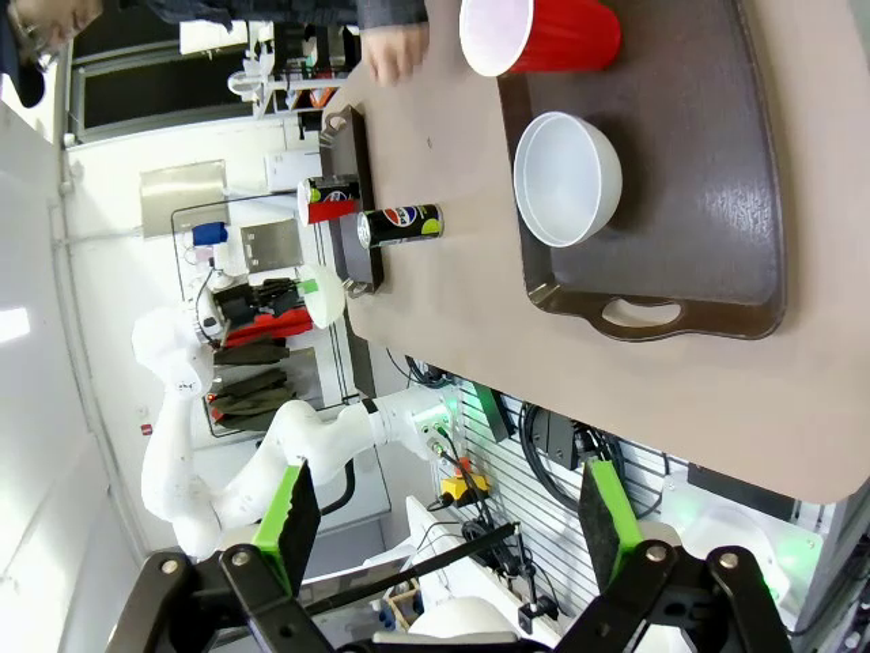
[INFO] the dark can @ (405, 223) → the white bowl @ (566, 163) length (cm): 29.8
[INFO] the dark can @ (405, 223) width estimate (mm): 46
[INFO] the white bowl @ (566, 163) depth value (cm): 42.4
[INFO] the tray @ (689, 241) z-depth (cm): 34.4
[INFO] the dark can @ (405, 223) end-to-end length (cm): 12.3
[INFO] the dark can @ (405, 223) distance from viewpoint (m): 0.673
